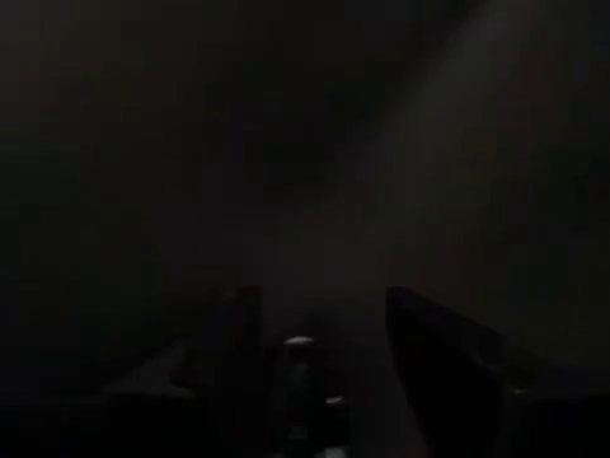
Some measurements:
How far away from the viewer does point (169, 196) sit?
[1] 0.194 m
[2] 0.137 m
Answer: 2
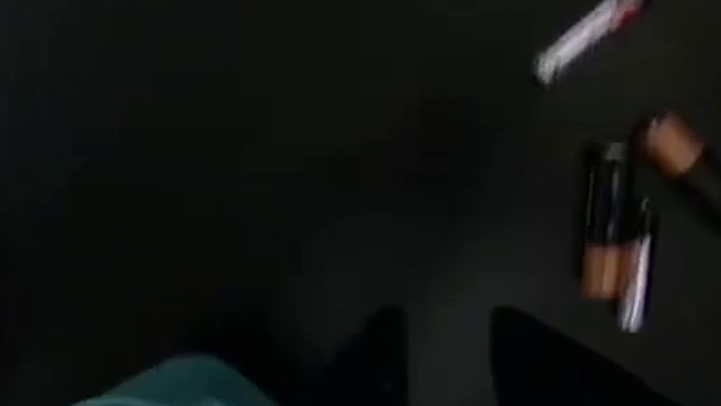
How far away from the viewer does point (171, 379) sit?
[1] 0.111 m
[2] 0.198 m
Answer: 2
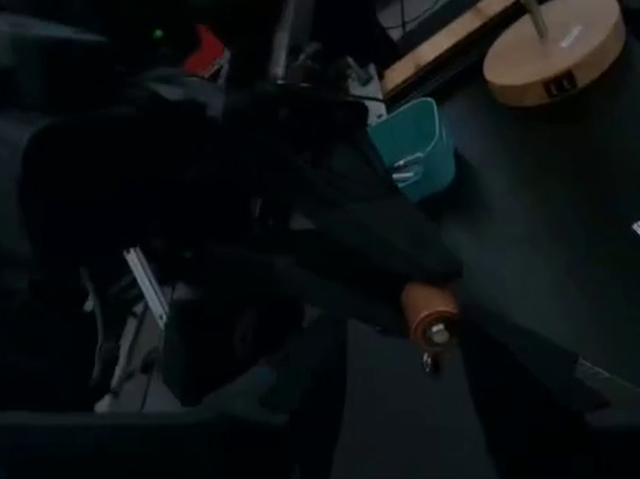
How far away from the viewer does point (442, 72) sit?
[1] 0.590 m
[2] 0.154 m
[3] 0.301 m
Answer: 1
